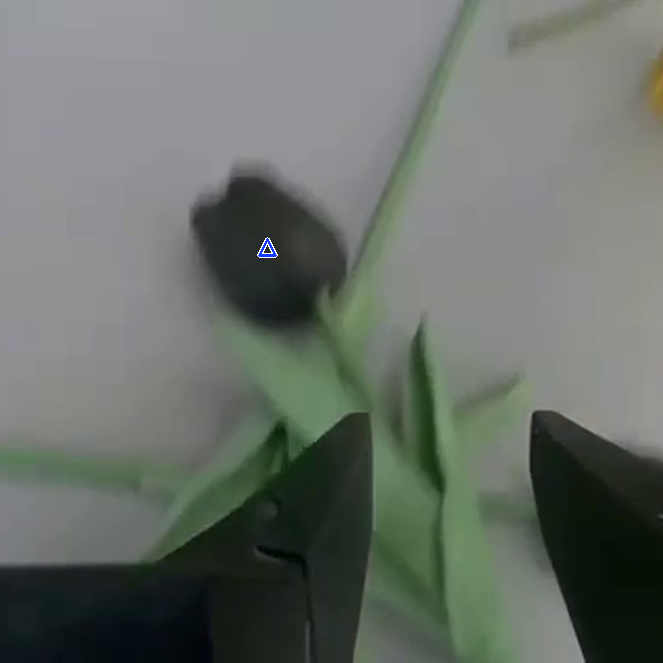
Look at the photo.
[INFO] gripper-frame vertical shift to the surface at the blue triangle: Up by 21 mm
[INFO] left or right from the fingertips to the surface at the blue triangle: Left
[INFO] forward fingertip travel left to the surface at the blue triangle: 62 mm
